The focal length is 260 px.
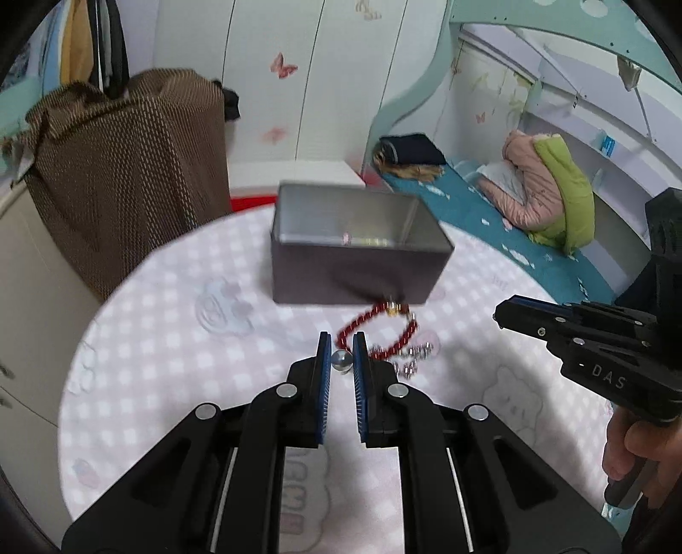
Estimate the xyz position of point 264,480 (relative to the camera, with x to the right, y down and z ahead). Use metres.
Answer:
(-0.016, 0.042, 0.040)

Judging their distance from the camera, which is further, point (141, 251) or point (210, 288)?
point (141, 251)

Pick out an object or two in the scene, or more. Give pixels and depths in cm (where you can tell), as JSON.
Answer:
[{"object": "red bead bracelet", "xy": [375, 337]}, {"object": "silver chain", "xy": [416, 356]}, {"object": "brown dotted cover", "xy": [128, 171], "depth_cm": 38.1}, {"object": "pearl earring", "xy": [342, 361]}, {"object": "grey open tin", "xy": [358, 273], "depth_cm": 19.8}, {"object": "pink checked cloth", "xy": [171, 341], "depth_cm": 16.9}]

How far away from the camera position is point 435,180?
1.24 metres

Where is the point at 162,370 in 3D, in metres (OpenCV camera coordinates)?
(-0.132, 0.071, 0.150)

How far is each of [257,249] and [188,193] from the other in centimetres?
36.3

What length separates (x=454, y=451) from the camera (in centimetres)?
5.8

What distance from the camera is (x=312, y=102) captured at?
1053mm

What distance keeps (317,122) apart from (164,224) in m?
0.96

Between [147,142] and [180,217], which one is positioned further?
[180,217]

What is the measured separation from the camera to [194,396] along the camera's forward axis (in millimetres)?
145

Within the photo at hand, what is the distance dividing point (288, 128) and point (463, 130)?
1.06 m

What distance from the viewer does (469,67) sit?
1.02m

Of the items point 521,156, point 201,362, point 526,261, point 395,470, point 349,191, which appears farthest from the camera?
point 521,156

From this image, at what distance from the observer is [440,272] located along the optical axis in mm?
210

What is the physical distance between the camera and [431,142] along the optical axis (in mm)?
1164

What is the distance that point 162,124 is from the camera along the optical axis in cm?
36.2

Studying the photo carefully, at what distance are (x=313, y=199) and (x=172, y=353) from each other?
0.19 m
